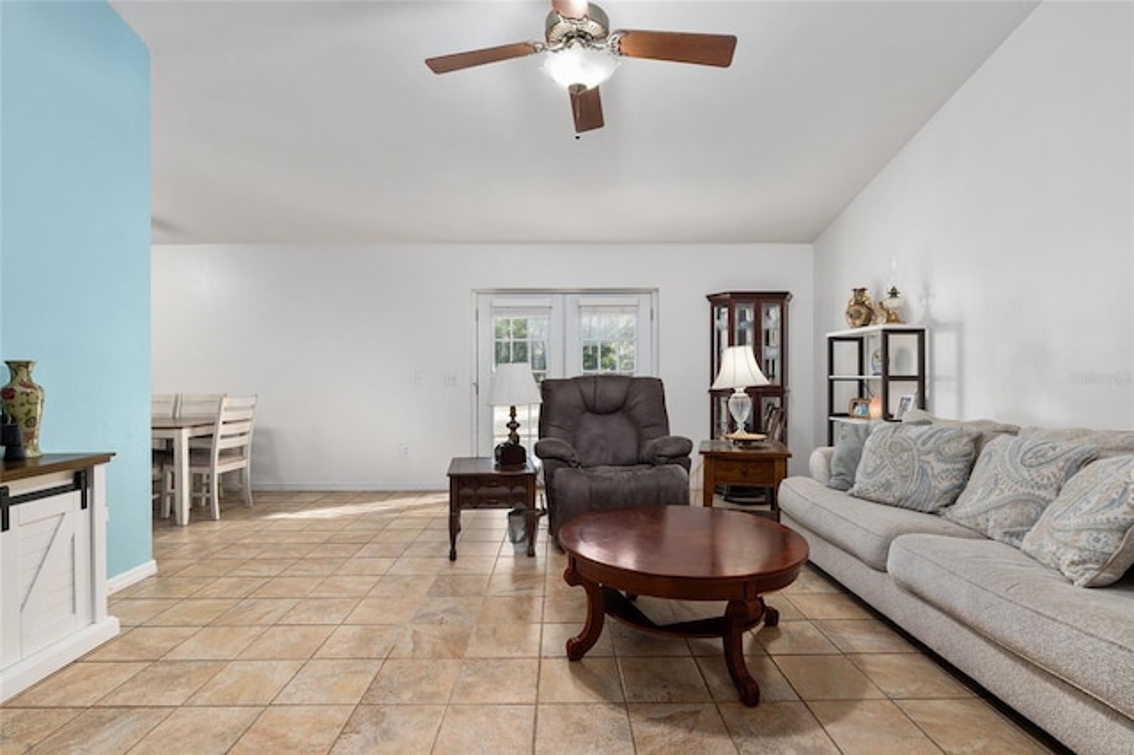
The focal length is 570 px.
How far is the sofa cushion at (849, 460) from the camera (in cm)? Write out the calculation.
Endpoints: (858, 421), (836, 490)
Physical span ≈ 38.9 cm
Apparent span = √((858 − 836)² + (490 − 421)²) = 72 px
Distance from the camera = focal length × physical span ÷ apparent span = 570 × 38.9 ÷ 72 = 308.0 cm
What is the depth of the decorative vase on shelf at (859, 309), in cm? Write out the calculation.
Endpoints: (859, 287), (859, 327)
Physical span ≈ 28.7 cm
Apparent span = 327 − 287 = 40 px
Distance from the camera = focal length × physical span ÷ apparent span = 570 × 28.7 ÷ 40 = 409.0 cm
